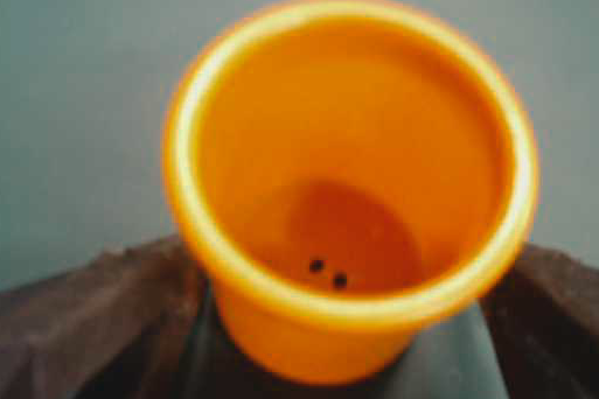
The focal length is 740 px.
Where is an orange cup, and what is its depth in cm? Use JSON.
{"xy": [353, 173], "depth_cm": 13.7}
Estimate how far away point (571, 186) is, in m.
0.183
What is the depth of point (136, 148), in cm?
17.4
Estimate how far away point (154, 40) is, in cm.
18.7
